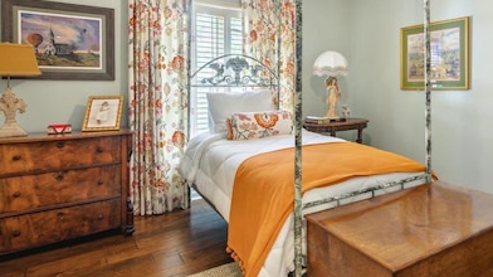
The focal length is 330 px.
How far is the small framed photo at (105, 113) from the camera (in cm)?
275.6
